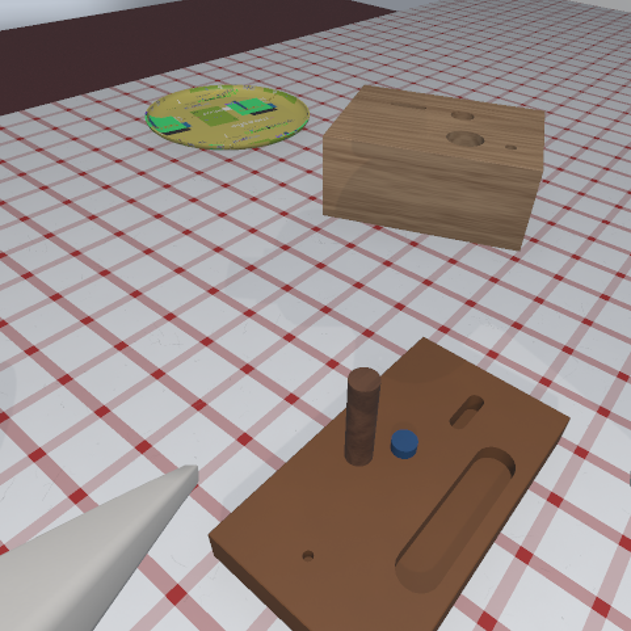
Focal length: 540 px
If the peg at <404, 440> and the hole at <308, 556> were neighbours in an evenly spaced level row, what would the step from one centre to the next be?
7.0 cm
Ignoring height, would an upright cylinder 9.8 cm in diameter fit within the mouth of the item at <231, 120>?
Yes
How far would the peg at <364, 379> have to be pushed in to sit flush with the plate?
5.4 cm
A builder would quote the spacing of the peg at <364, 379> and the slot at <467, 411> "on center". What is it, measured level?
6.4 cm
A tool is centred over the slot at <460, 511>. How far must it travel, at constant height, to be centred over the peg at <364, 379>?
5.5 cm
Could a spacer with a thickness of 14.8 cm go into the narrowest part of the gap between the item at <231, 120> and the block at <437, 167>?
No
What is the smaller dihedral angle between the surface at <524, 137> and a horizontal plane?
0 degrees
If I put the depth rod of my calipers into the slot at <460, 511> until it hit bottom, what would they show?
0.9 cm
